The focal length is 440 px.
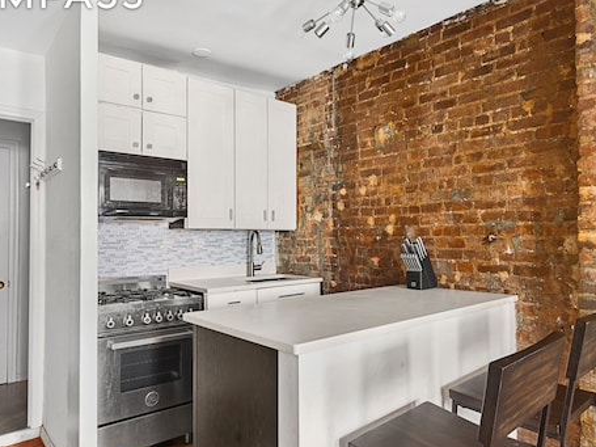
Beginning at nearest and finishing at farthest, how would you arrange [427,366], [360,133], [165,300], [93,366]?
[427,366] < [93,366] < [165,300] < [360,133]

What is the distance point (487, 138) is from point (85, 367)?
2.55 meters

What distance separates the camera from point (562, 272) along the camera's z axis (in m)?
2.22

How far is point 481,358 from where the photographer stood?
7.21 ft

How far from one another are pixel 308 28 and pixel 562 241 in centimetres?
170

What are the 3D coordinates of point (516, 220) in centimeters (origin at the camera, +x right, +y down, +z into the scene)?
(124, -1, 244)

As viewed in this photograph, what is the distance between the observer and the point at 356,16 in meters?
2.80

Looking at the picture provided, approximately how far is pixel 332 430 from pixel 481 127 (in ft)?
6.49

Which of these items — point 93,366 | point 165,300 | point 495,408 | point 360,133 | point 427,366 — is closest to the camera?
point 495,408

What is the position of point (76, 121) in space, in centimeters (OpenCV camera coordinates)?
(-115, -53, 241)

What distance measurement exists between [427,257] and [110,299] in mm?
1999

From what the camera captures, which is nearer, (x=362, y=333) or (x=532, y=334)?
(x=362, y=333)

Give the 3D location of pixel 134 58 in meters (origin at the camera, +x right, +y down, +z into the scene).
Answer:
(-1.25, -1.27, 3.54)

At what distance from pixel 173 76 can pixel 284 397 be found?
266 cm

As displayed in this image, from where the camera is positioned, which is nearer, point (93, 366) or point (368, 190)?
point (93, 366)

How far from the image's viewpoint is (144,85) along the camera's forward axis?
3.24 m

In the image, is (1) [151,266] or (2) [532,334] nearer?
(2) [532,334]

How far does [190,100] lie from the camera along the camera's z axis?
346 centimetres

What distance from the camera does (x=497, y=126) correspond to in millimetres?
2559

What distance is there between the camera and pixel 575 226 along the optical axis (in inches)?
86.1

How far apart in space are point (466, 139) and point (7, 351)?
170 inches

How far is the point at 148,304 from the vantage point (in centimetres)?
280

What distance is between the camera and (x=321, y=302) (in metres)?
2.23
